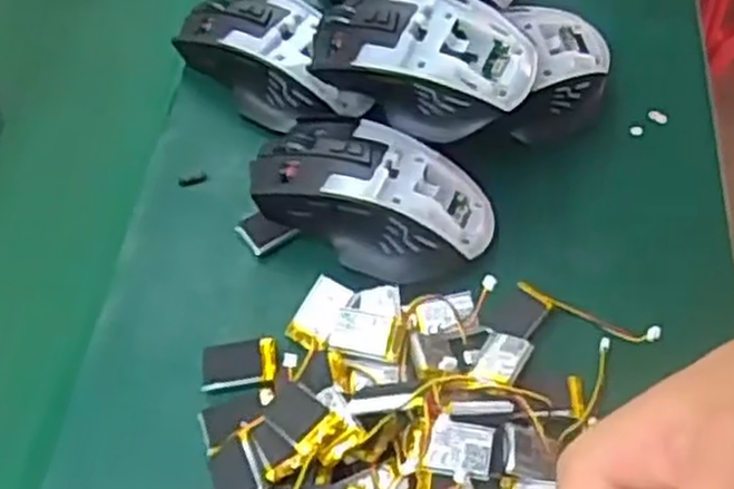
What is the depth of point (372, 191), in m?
0.39
